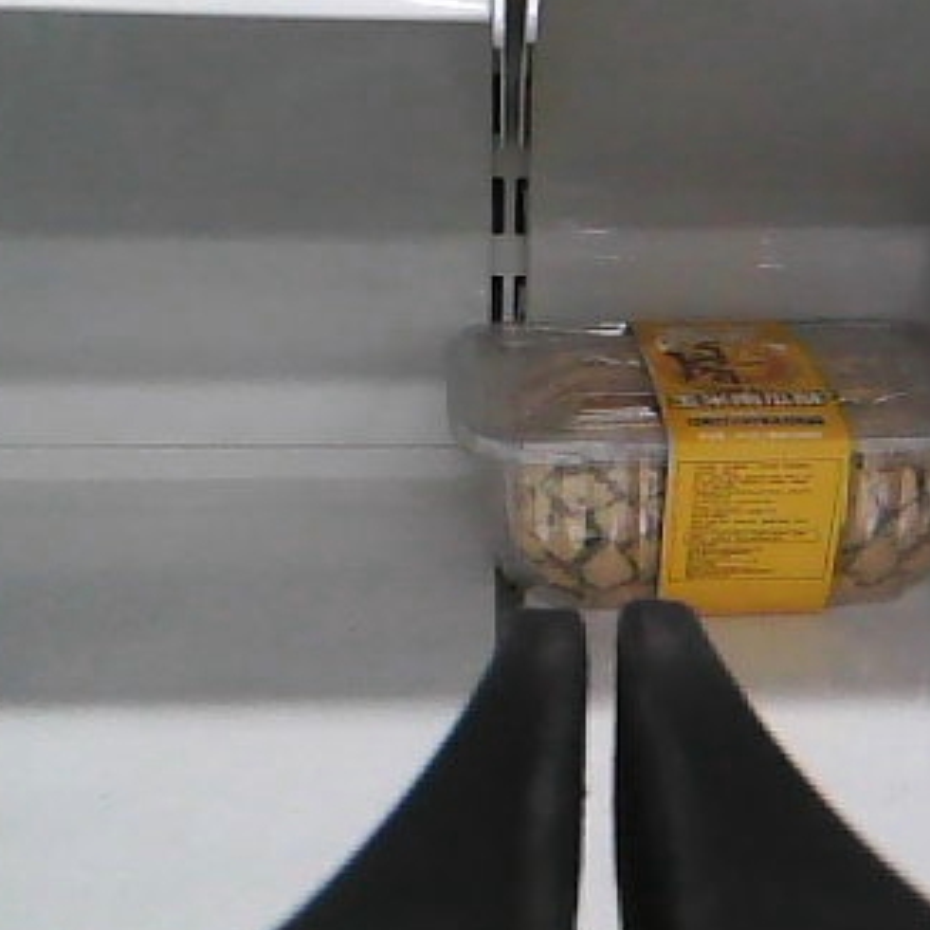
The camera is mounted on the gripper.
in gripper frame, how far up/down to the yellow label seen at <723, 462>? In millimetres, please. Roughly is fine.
The gripper should go 166mm down.
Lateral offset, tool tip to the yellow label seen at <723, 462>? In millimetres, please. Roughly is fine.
It's 54mm right.
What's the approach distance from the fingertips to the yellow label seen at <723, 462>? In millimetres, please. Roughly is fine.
Close to 398mm.
